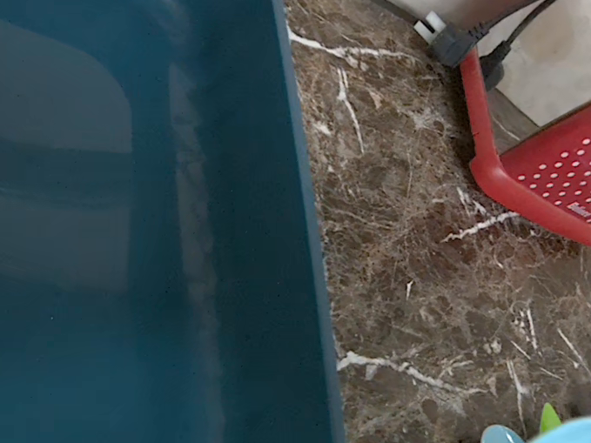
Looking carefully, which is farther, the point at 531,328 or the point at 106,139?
the point at 531,328

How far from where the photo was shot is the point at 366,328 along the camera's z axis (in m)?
0.395

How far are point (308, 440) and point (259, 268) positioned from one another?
8.6cm

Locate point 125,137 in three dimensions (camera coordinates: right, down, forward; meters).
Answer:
(-0.079, -0.039, 0.331)

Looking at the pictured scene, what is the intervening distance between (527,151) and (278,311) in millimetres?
311

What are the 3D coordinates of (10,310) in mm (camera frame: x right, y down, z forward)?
(-104, 33, 270)

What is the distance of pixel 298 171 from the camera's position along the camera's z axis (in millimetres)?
303

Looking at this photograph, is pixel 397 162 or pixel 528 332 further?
pixel 528 332

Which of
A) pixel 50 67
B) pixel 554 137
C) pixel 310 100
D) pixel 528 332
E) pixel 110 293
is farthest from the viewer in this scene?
pixel 528 332

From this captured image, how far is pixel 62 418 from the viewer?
26.5cm

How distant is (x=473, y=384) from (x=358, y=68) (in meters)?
0.261

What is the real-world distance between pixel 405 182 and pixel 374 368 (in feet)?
0.520

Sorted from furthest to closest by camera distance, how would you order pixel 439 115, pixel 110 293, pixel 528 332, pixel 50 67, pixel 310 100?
pixel 439 115, pixel 528 332, pixel 310 100, pixel 50 67, pixel 110 293

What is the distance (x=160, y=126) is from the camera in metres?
0.345

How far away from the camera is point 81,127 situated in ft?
1.045

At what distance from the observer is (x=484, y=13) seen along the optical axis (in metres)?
0.651

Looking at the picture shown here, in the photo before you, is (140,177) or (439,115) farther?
(439,115)

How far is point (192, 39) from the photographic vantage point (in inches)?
14.43

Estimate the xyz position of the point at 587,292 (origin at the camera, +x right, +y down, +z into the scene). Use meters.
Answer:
(0.342, 0.080, 0.630)

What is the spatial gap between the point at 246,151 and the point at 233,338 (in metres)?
0.094

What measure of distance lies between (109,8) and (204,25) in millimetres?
47

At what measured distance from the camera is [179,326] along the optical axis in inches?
12.09

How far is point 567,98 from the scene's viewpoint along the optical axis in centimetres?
47.3
